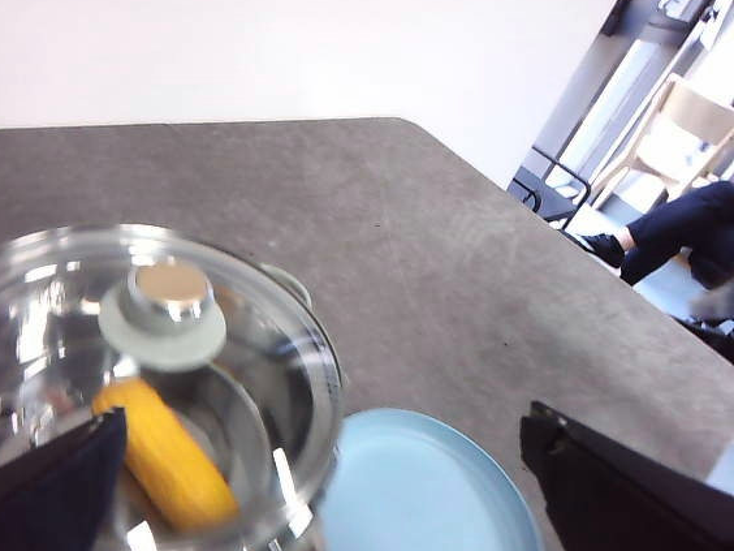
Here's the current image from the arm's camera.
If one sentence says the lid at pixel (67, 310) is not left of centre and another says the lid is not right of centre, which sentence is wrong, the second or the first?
the first
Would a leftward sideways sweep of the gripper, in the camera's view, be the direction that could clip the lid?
yes
